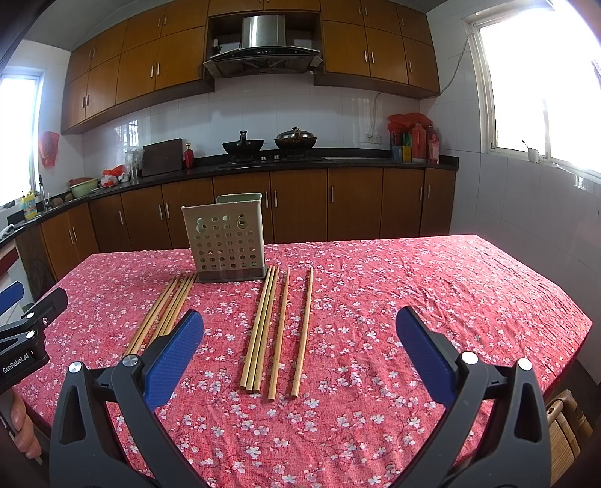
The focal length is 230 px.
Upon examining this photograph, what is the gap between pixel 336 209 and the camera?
161.2 cm

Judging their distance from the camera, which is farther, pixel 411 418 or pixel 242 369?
pixel 242 369

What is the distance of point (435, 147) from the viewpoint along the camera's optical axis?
62.80 inches

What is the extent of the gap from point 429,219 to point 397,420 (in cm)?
191.1

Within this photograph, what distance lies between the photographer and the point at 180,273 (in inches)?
17.12

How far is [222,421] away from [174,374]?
0.149 meters

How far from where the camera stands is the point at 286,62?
56.02 inches

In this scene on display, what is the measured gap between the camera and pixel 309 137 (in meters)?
1.584

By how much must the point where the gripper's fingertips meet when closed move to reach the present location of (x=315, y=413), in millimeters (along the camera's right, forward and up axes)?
(14, 49, -125)

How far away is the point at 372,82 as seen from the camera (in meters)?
1.555

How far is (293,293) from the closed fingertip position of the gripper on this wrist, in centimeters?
24.8

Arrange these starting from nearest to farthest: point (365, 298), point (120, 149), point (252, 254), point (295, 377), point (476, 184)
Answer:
point (295, 377) → point (365, 298) → point (252, 254) → point (476, 184) → point (120, 149)

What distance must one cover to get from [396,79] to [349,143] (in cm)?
77.2

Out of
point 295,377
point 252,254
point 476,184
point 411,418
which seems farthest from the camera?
point 476,184

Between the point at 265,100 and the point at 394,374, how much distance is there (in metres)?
2.126

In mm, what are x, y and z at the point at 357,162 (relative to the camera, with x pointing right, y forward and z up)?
(402, 1526, 573)

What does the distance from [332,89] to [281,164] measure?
1.041 m

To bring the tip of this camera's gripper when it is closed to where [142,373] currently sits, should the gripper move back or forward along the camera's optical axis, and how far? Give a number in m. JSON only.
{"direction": "back", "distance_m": 0.072}

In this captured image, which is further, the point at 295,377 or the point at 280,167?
the point at 280,167

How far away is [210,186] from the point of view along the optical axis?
4.679 feet

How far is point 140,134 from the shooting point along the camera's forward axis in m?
1.665

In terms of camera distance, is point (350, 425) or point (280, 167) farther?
point (280, 167)

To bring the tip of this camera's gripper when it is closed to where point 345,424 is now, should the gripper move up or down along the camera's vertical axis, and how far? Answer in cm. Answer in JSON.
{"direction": "down", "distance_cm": 13.1}

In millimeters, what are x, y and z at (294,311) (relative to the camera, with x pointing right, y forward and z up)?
(-8, 330, -98)

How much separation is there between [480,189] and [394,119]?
1.042 metres

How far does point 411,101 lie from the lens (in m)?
1.875

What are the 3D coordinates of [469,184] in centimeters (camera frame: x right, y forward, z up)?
(139.1, 149.0, 49.3)
